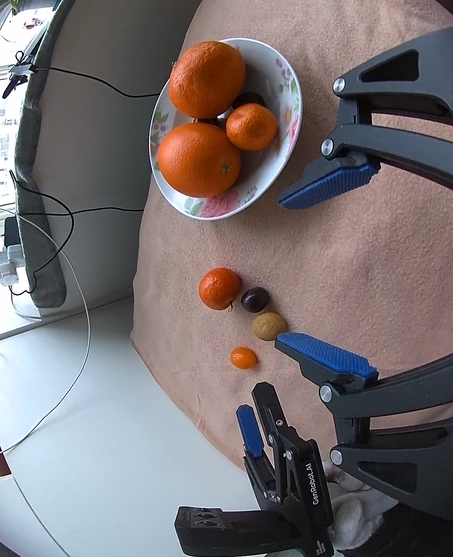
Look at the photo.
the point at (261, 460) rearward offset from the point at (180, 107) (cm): 3.3
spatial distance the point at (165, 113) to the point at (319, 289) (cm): 23.8
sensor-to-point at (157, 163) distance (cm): 22.3
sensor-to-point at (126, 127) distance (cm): 31.6
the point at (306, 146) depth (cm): 14.7
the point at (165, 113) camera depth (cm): 20.0
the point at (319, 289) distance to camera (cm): 17.2
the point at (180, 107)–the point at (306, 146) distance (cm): 10.3
